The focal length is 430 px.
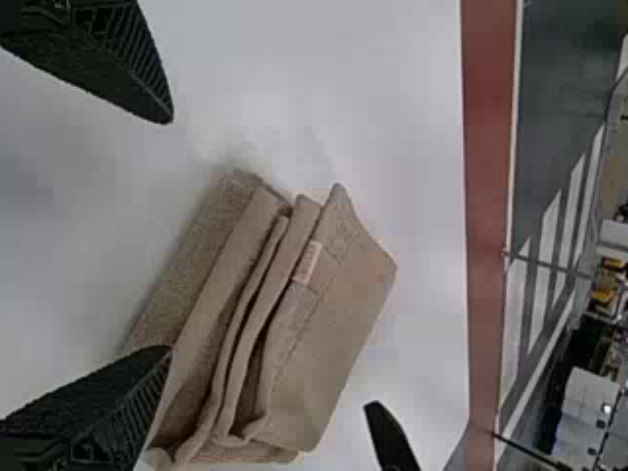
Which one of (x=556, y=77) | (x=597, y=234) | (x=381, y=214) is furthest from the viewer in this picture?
(x=597, y=234)

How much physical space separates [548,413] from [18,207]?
354.77 inches

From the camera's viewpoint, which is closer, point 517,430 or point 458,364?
point 458,364

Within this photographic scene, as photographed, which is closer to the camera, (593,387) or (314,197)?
(314,197)

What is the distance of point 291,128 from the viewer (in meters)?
0.30

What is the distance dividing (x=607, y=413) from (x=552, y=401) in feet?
2.86

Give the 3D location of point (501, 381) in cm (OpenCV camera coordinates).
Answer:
(204.0, 159.2, 447.9)

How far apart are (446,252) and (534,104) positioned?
3108mm

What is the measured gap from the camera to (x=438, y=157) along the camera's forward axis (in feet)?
1.55

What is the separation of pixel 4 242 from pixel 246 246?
118mm

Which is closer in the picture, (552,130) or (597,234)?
(552,130)

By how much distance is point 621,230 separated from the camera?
630.7 cm

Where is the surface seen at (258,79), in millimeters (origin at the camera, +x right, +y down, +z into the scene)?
(-35, -98, 269)

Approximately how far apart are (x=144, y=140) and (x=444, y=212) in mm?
386

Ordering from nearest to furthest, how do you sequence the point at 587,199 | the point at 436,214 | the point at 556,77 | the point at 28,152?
1. the point at 28,152
2. the point at 436,214
3. the point at 556,77
4. the point at 587,199

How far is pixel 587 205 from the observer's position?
18.356 feet

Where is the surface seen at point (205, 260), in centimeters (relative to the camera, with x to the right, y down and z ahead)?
(-6.6, 1.5, 26.7)

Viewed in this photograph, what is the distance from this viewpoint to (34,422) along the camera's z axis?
5.25 inches

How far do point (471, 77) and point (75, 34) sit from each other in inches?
97.45

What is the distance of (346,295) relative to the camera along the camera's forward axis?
345 mm

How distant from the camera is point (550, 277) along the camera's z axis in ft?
16.18

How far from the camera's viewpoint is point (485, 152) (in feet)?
8.69

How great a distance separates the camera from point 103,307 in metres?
0.23
